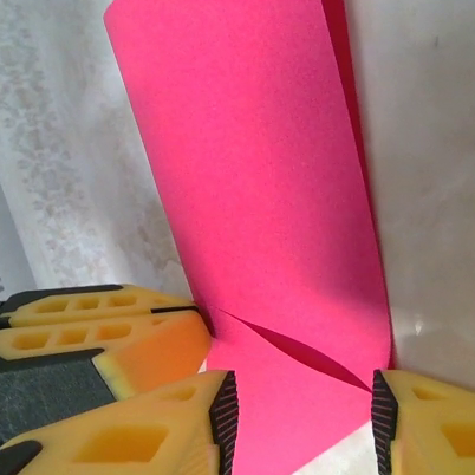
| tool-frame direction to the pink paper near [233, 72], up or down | up |
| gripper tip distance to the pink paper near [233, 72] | 7 cm |
